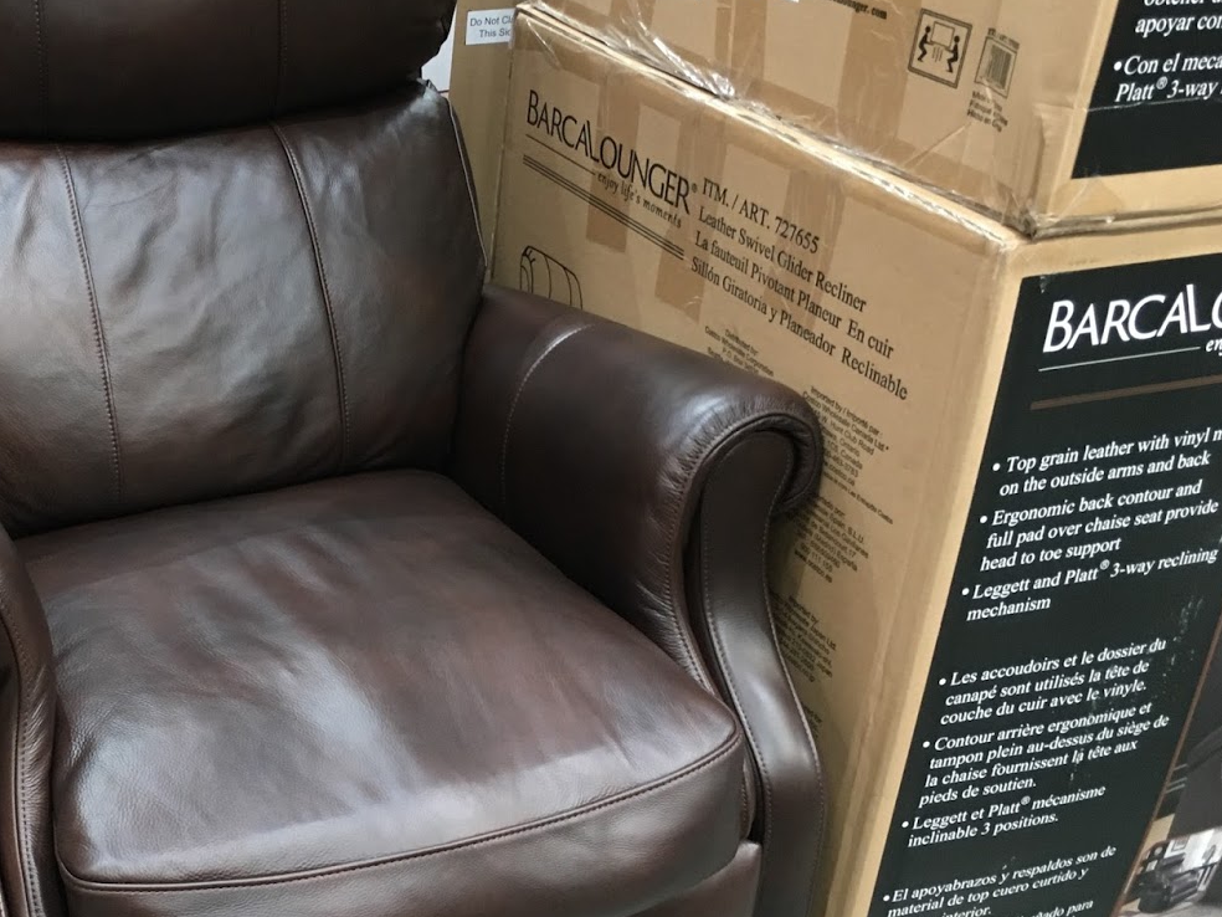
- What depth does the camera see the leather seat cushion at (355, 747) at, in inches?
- 62.9 inches
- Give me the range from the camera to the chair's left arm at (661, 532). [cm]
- 174.0 centimeters
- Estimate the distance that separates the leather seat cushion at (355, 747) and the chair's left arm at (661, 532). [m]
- 0.329 meters
